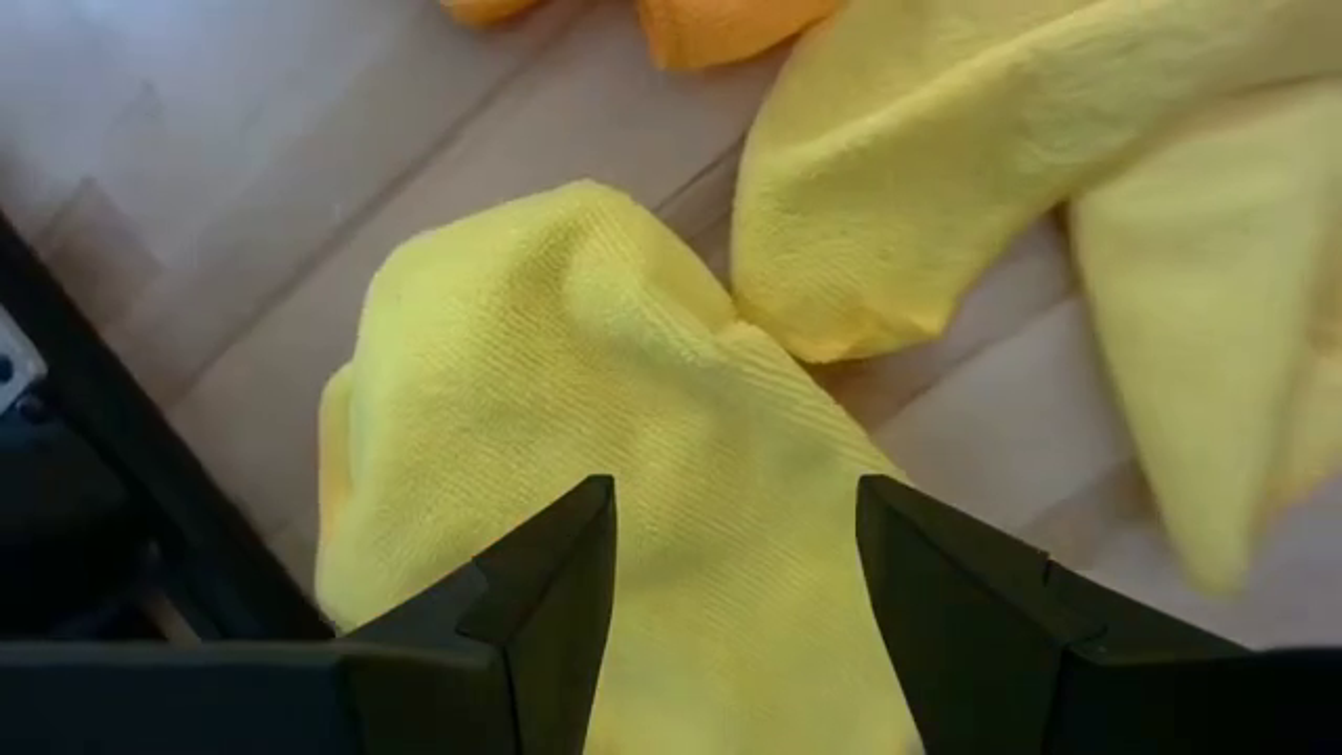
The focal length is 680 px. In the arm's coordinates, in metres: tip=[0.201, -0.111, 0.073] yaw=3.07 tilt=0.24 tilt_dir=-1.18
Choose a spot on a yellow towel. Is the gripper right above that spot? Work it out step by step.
Yellow towel: at (560, 363)
Spot straight below the gripper: (745, 433)
Gap right in the picture ~ -0.042 m
Gap up in the picture ~ 0.018 m
Picture right, in the arm's axes = (cos(yaw), sin(yaw)) = (cos(3.07), sin(3.07)) = (-0.997, 0.072)
Picture up, in the arm's axes = (-sin(yaw), cos(yaw)) = (-0.072, -0.997)
Move = gap right * picture right + gap up * picture up = -0.042 * (-0.997, 0.072) + 0.018 * (-0.072, -0.997) = (0.041, -0.021) m
New position = tip + move = (0.201, -0.111) + (0.041, -0.021) = (0.242, -0.132) m
Distance to move = sqrt(0.041**2 + (-0.021)**2) = 0.046 m
Lined up (within 0.02 m)? 0.046 >= 0.02, so no
